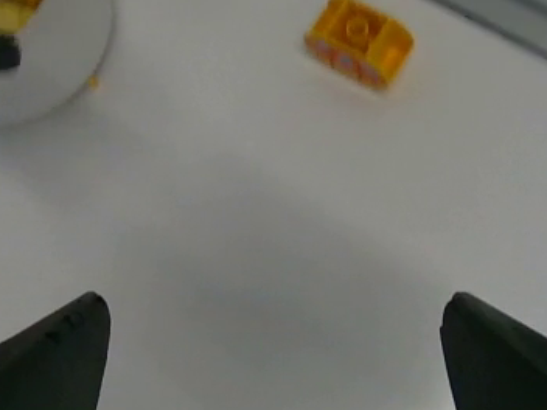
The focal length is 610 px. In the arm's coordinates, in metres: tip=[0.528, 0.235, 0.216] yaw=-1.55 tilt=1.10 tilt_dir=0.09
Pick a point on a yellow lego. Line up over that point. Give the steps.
Yellow lego: at (362, 44)
Going straight down, the gripper lands at: (332, 346)
Gap right in the image ≈ 0.027 m
Gap up in the image ≈ 0.175 m
Image right, in the arm's axes = (cos(yaw), sin(yaw)) = (cos(-1.55), sin(-1.55)) = (0.021, -1.000)
Image up, in the arm's axes = (-sin(yaw), cos(yaw)) = (1.000, 0.021)
Move = gap right × image right + gap up × image up = 0.027 × (0.021, -1.000) + 0.175 × (1.000, 0.021) = (0.176, -0.023) m
New position = tip + move = (0.528, 0.235) + (0.176, -0.023) = (0.704, 0.212) m
Length of the move = √(0.176² + (-0.023)²) = 0.177 m
Lined up to begin with (within 0.02 m)? 0.177 ≥ 0.02, so no
